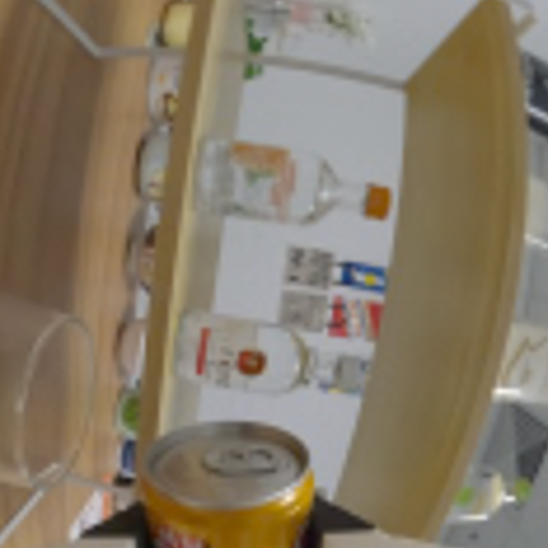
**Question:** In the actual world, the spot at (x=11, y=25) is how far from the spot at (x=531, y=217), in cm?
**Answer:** approximately 36.2 cm

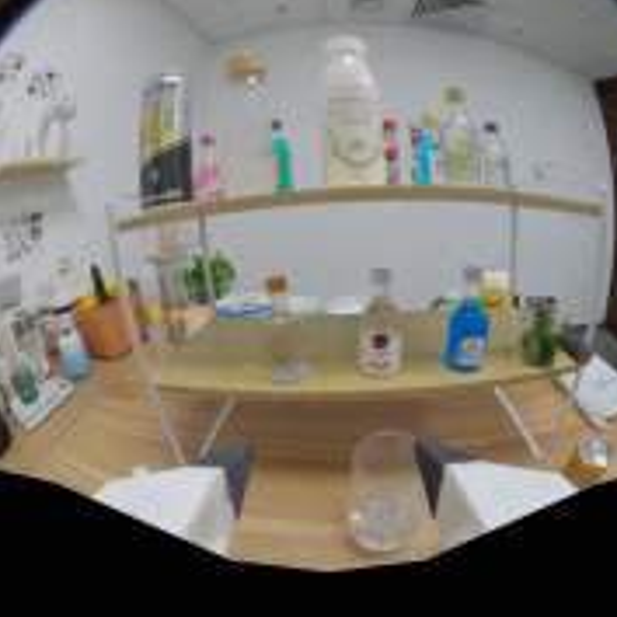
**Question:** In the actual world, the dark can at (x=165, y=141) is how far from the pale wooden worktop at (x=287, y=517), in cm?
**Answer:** approximately 40.6 cm

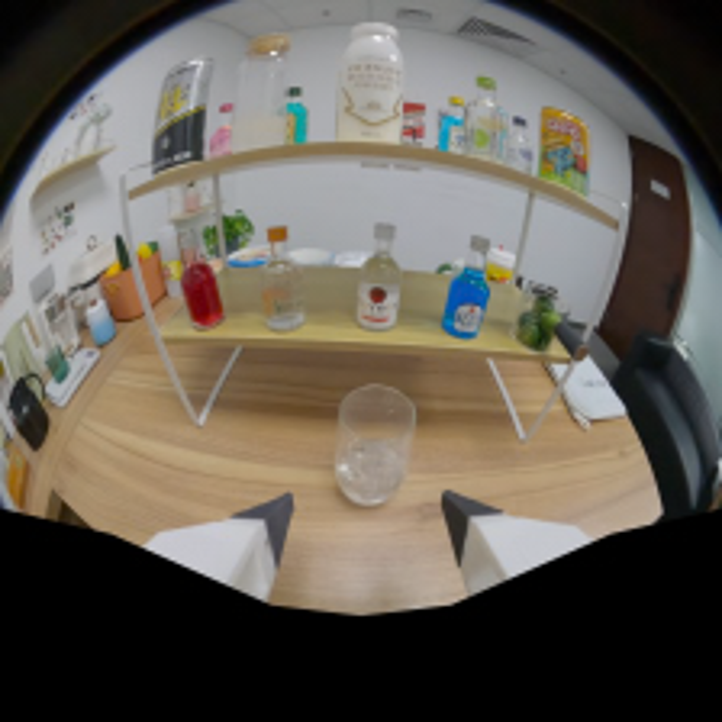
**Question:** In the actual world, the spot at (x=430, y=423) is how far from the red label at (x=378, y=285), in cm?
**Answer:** approximately 22.7 cm

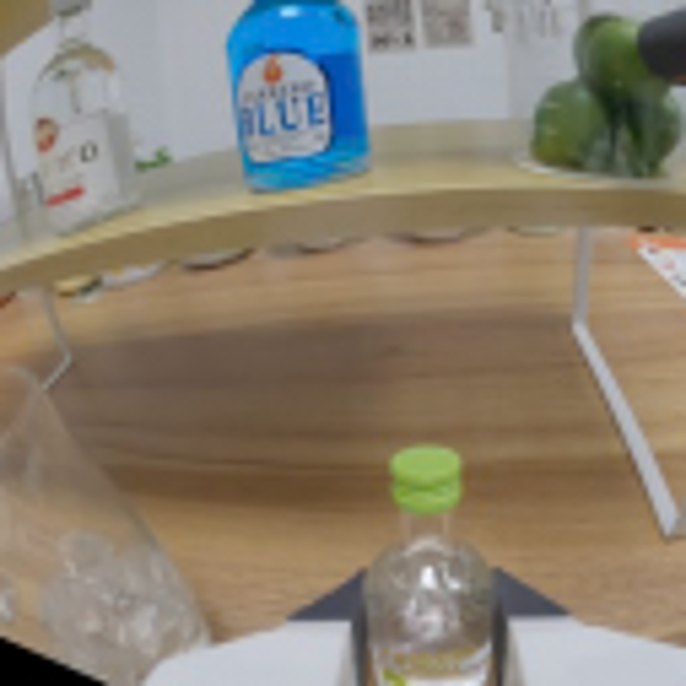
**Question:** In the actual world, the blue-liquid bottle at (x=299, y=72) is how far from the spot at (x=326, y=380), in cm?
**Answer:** approximately 23.7 cm

